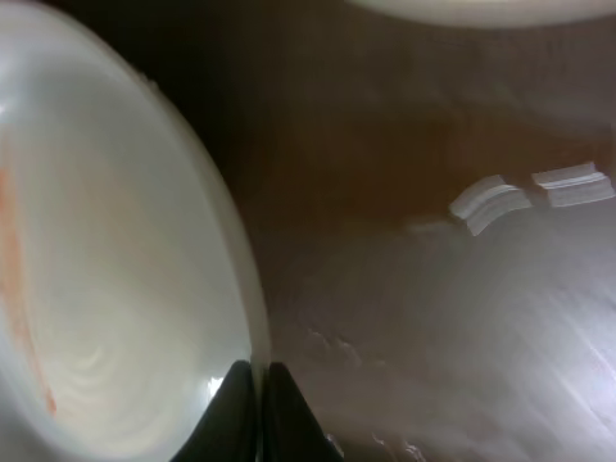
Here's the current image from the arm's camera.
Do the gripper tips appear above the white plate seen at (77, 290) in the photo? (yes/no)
No
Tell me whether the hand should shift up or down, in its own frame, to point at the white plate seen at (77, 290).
down
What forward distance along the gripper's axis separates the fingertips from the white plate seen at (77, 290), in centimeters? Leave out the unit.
7.1
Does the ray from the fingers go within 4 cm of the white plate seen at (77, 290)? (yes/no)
No
